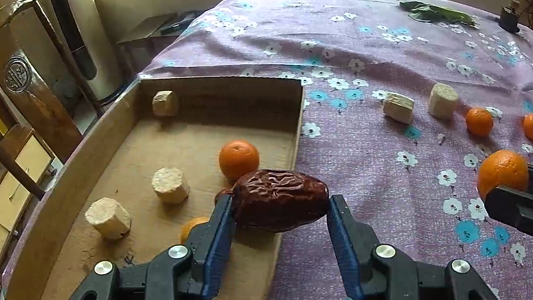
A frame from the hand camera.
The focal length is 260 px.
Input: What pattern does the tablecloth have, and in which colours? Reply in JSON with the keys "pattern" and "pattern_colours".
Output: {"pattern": "floral", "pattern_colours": ["white", "turquoise"]}
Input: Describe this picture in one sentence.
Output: A gripper with blue-lined fingers holds a wrinkled, dark reddish-brown date over the edge of a shallow cardboard box, with small orange fruits and pale chunky pieces in the box and on the cloth-covered table.
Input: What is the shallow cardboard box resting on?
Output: The cardboard box is resting on a table covered with a cloth.
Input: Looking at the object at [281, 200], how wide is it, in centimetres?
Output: about 2.7 cm
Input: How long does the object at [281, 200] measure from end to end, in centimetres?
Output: about 4.1 cm
